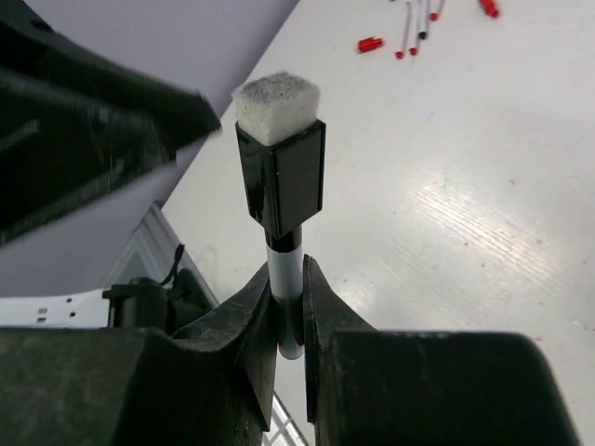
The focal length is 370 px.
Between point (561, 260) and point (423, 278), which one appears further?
point (423, 278)

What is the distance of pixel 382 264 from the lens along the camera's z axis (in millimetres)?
418

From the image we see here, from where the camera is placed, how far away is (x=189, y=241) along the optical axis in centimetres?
64.1

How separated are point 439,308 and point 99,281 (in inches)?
27.26

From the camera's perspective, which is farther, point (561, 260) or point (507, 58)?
point (507, 58)

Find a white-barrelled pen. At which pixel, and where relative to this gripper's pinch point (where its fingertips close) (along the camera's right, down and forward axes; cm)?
[282,253], offset (-0.1, -0.9, -4.6)

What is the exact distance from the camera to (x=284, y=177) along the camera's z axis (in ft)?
0.272

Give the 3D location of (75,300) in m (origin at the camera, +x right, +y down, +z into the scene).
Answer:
(-0.268, 0.093, 0.424)

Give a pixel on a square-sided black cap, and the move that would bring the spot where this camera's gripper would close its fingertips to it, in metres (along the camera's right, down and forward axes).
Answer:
[284, 177], offset (0.001, -0.028, -0.066)

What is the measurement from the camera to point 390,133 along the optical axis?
460mm

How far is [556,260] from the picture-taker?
32.3cm

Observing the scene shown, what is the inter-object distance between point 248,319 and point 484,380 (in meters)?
0.061

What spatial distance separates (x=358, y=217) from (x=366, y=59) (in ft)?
0.776

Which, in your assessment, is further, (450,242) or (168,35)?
(168,35)

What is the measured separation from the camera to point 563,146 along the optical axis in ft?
1.128

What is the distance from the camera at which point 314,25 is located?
0.604 metres

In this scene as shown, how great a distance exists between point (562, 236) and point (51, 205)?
14.82 inches

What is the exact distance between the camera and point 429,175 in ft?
1.362

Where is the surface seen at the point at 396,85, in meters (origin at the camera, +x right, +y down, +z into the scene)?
(0.120, -0.178, 0.476)
